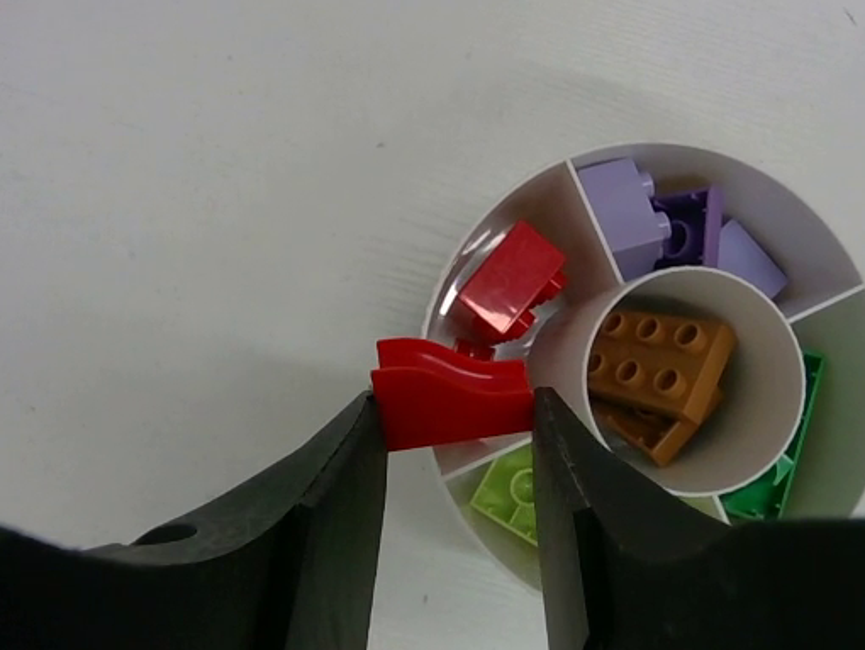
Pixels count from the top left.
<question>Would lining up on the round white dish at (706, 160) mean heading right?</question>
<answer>yes</answer>
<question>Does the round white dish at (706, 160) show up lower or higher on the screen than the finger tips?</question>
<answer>higher</answer>
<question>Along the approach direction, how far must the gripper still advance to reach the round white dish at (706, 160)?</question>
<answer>94 mm</answer>
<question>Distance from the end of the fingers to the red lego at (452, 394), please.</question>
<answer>11 mm</answer>
